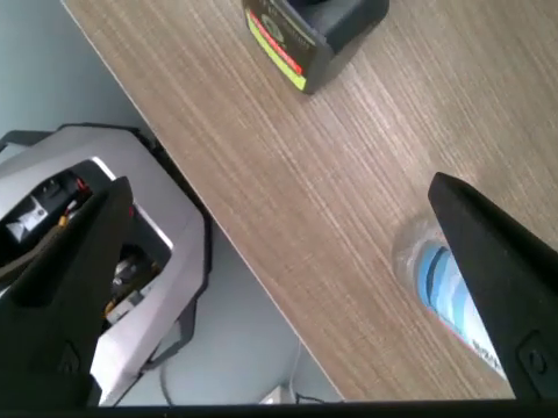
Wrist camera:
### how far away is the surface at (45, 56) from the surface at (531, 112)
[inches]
42.2

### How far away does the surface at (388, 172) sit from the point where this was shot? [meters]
0.238

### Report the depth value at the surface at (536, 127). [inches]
9.3

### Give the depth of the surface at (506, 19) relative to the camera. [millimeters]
230

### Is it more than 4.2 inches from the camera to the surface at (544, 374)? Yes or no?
no

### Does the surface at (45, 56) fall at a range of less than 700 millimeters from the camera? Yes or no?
no

